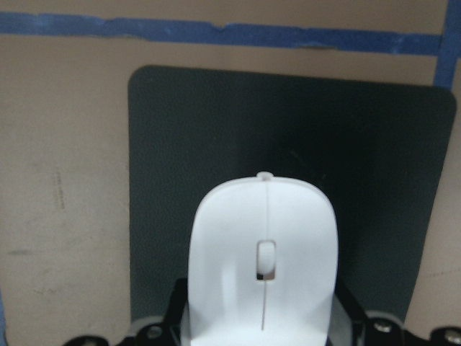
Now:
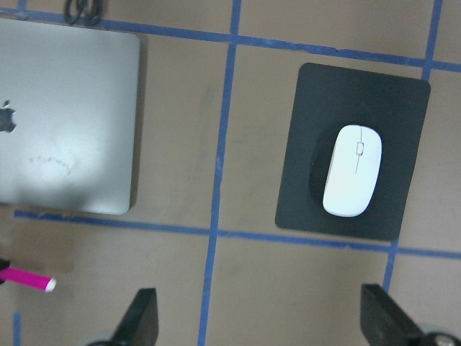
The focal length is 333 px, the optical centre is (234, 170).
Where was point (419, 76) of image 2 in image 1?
[429, 79]
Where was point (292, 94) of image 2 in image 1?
[121, 144]
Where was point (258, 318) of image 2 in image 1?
out of view
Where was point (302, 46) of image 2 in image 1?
[125, 25]
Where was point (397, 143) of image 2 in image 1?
[378, 232]
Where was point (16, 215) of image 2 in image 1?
out of view
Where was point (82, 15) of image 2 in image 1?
out of view
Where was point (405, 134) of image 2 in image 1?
[396, 212]
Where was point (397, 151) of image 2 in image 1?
[379, 247]
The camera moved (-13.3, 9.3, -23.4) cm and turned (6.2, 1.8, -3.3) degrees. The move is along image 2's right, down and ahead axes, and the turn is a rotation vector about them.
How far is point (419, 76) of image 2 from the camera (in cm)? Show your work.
Match in image 1: (429, 79)
Lens distortion: small
Corrected for the turn = (429, 79) rotated by (-6.2, -1.8, 3.3) degrees = (415, 129)
Disparity in y = 129 − 76 = 53 px
Pixels from centre = 129 − 170 = -41 px
Depth = (focal length × move down − pixels from centre × move ahead) / disparity = (333 × 9.3 − (-41) × (-23.4)) / 53 = (3096.9 − 959.4) / 53 = 2137.5 / 53 = 40.3 cm
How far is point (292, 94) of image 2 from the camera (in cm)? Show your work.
Match in image 1: (121, 144)
Lens distortion: small
Corrected for the turn = (121, 144) rotated by (-6.2, -1.8, 3.3) degrees = (110, 173)
Disparity in x = 110 − 292 = -182 px
Pixels from centre = 110 − 234 = -124 px
Depth = (focal length × move right − pixels from centre × move ahead) / disparity = (333 × (-13.3) − (-124) × (-23.4)) / (-182) = (-4428.9 − 2901.6) / (-182) = -7330.5 / (-182) = 40.3 cm
